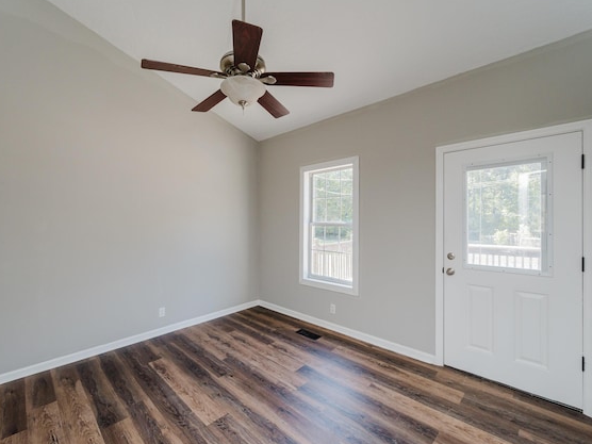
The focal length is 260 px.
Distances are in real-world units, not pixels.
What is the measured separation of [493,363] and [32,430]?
359 centimetres

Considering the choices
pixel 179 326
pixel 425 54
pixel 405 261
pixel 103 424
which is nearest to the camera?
pixel 103 424

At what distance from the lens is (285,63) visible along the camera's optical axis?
2.68 meters

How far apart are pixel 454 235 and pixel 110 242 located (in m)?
3.62

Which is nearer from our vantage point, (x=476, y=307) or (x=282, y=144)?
(x=476, y=307)

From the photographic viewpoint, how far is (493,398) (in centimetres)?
213

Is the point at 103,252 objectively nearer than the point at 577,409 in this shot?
No

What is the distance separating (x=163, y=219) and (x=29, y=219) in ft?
3.96

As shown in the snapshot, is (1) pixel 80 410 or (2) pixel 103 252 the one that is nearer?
(1) pixel 80 410

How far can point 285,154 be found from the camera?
4.07 metres

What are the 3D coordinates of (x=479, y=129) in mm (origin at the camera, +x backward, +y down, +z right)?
(-2375, -831, 1644)

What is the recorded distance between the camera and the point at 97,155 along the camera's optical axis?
113 inches

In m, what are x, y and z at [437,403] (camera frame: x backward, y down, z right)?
(-2.07, 1.41, 1.10)

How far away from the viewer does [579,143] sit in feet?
6.47

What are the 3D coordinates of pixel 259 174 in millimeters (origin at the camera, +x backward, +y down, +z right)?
(-4493, -820, -623)

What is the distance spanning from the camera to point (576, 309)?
1993 mm

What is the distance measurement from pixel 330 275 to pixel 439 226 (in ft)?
5.26

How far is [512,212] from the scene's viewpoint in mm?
2248

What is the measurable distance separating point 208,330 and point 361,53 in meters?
3.57

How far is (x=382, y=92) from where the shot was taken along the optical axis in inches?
112

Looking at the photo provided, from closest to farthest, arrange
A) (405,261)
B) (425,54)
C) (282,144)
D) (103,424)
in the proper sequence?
(103,424) < (425,54) < (405,261) < (282,144)

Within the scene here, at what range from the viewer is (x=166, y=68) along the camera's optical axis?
72.2 inches

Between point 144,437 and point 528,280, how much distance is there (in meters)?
3.09
